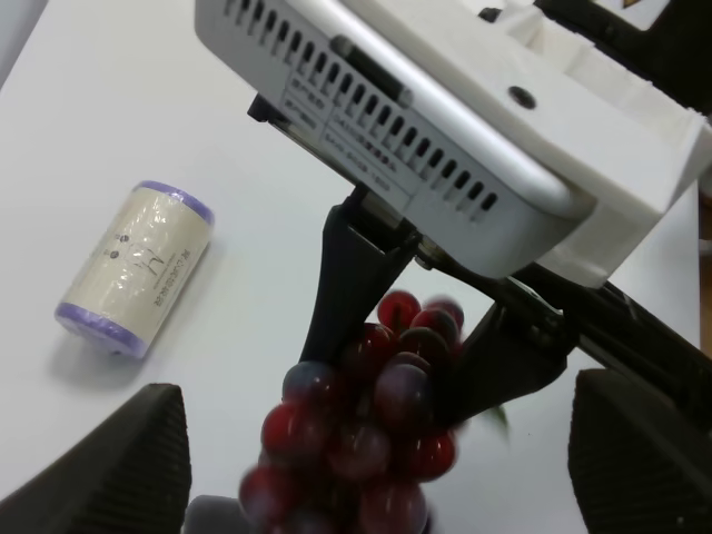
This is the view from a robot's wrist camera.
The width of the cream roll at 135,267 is 6.4 centimetres.
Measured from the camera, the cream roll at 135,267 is 46.2 centimetres away.
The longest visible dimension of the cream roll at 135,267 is 11.7 centimetres.
